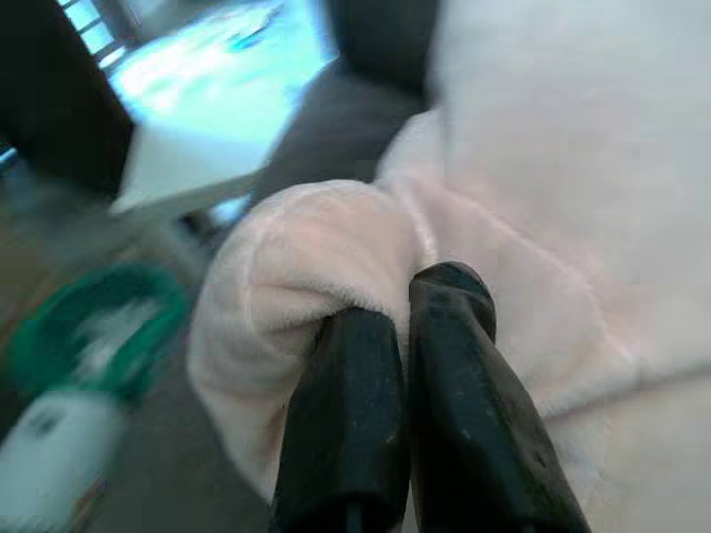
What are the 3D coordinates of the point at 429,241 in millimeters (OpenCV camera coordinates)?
(15, -4, 97)

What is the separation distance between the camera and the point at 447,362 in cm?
7.0

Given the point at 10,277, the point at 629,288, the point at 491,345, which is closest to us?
the point at 491,345

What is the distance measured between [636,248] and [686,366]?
0.03m

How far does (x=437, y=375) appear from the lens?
0.07m

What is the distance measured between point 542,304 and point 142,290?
92.9 cm

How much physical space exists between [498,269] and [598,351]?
2.6 cm

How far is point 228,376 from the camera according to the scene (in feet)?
0.27

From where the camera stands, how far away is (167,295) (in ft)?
2.81

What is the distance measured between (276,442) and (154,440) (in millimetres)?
217

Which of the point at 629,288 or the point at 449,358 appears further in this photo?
the point at 629,288

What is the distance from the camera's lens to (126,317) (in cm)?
87.0

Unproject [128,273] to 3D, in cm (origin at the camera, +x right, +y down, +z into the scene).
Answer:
(-46.0, 2.4, 89.4)

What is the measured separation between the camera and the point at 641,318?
0.300 feet

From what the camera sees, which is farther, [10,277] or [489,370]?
[10,277]

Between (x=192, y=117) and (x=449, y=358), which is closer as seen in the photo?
(x=449, y=358)

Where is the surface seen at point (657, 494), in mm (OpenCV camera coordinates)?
(55, 43, 82)

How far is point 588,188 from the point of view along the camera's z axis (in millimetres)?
108

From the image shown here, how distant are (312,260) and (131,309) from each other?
3.020 ft

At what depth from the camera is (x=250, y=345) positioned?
0.243 ft

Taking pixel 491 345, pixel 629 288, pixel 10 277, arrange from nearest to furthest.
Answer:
pixel 491 345 < pixel 629 288 < pixel 10 277

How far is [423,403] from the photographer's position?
0.224 ft

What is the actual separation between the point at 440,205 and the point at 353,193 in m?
0.03
